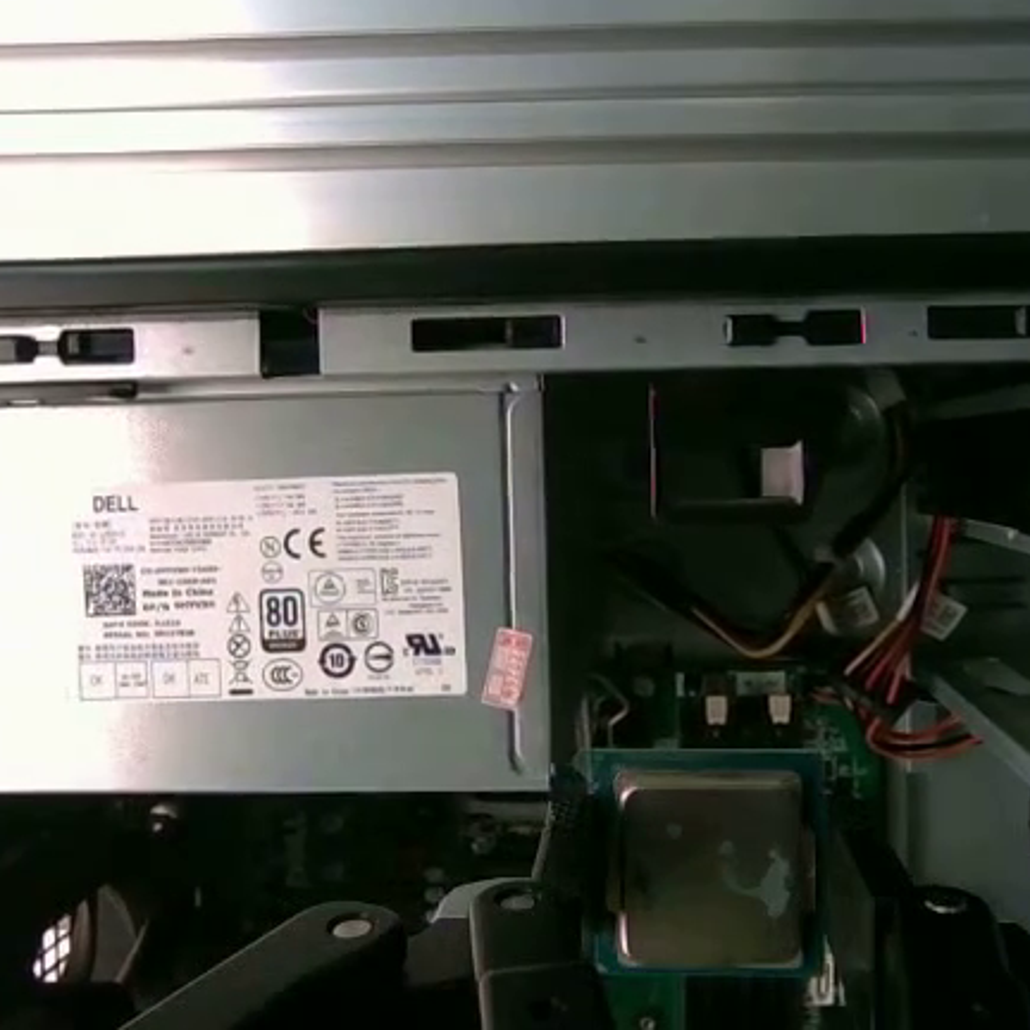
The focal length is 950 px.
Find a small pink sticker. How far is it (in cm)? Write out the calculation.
Pixel: (511, 647)
Edge pixels: (499, 706), (516, 629)
Apparent span = sqrt((516 - 499)^2 + (706 - 629)^2) = 79 px
Real span: about 1.5 cm
Depth = focal length * real span / apparent span = 950 * 1.5 / 79 = 18.0 cm
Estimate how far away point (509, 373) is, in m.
0.173
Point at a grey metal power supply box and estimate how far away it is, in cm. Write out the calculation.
Pixel: (246, 590)
Edge pixels: (223, 395), (227, 790)
Apparent span = sqrt((227 - 223)^2 + (790 - 395)^2) = 395 px
Real span: about 7.7 cm
Depth = focal length * real span / apparent span = 950 * 7.7 / 395 = 18.5 cm
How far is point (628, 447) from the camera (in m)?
0.329
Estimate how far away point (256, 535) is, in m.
0.181
